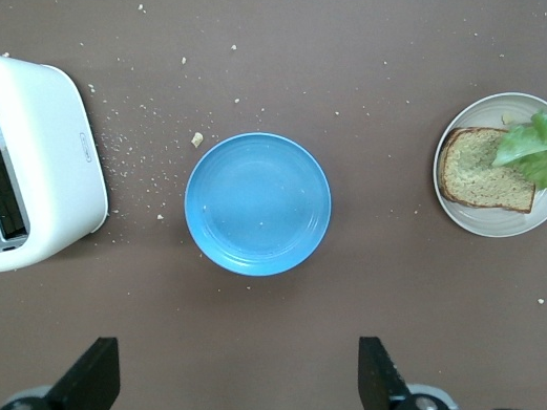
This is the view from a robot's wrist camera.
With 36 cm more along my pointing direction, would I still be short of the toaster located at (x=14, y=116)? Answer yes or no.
No
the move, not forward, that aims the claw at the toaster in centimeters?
23.5 cm left, then 11.5 cm up
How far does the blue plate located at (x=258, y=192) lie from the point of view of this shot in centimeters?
56.4 cm
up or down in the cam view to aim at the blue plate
Up
